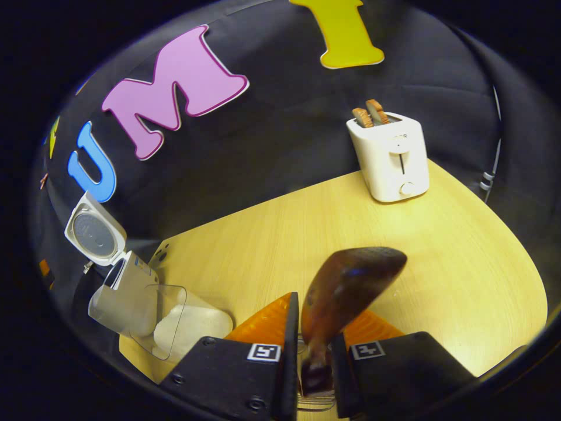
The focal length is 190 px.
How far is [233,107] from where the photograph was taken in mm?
341

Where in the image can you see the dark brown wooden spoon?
(346, 286)

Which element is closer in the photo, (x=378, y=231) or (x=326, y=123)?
(x=378, y=231)

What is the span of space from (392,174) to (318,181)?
25.9 centimetres

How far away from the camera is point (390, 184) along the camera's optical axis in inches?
11.18

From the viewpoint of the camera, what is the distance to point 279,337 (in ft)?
0.256

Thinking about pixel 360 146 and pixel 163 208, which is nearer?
pixel 360 146

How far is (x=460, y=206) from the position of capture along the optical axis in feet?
0.687

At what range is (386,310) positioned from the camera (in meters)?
0.170

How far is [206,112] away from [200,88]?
0.068 meters

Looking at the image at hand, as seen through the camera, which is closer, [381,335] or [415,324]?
[381,335]

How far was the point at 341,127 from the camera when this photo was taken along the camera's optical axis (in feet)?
1.279

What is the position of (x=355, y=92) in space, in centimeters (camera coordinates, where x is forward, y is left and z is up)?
(31.7, -15.5, 30.3)

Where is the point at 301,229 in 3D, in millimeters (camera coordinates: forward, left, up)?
(389, -45, -45)

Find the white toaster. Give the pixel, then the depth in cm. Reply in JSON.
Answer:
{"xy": [390, 155], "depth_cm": 24.9}

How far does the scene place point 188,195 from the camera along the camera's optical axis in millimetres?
537

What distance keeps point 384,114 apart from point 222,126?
346 millimetres

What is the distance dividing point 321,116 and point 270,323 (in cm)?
43.4

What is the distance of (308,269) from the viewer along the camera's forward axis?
29.3 centimetres
